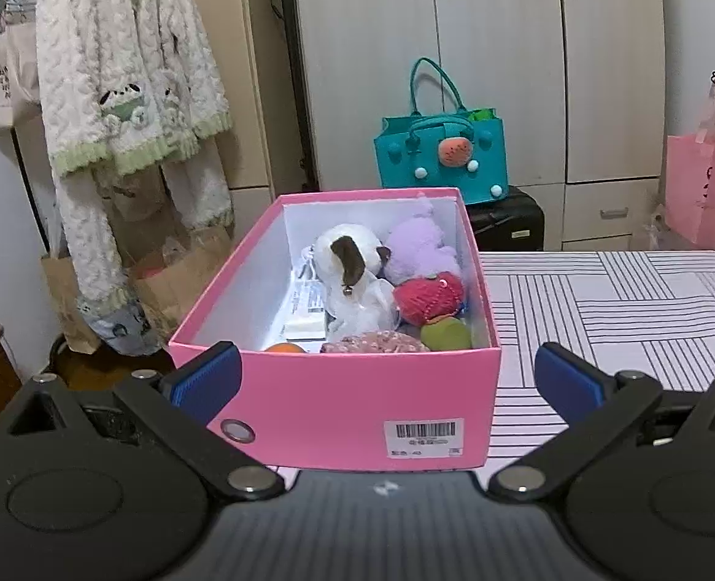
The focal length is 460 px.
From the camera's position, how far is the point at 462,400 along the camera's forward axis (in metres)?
0.261

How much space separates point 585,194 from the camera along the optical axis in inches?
47.78

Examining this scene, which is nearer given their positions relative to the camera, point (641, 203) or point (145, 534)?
point (145, 534)

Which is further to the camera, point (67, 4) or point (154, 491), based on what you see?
point (67, 4)

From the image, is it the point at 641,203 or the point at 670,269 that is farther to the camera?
the point at 641,203

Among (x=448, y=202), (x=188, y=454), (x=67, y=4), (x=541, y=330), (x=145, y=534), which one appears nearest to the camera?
(x=145, y=534)

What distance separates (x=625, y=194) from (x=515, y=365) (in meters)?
1.117

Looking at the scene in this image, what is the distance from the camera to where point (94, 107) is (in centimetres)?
76.0

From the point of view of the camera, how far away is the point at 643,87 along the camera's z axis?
103.4 cm

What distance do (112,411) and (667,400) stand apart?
4.65 inches

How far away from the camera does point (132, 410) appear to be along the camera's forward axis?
8.1 centimetres

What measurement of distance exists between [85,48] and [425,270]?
82.6 centimetres

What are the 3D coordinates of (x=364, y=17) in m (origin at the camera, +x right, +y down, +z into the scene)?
(0.010, -0.679, 1.001)

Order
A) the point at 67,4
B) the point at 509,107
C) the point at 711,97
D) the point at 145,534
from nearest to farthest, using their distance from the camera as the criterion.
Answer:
the point at 145,534, the point at 67,4, the point at 711,97, the point at 509,107

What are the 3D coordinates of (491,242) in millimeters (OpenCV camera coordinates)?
(317, -110, 1047)

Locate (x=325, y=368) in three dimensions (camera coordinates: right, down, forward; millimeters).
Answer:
(-18, 44, 258)

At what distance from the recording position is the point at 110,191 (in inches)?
51.47

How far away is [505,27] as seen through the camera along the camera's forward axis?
0.992 meters

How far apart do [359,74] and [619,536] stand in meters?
1.181

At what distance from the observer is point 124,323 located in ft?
3.979

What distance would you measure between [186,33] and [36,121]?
2.103ft

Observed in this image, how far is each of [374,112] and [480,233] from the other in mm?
418

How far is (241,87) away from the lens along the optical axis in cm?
120.2
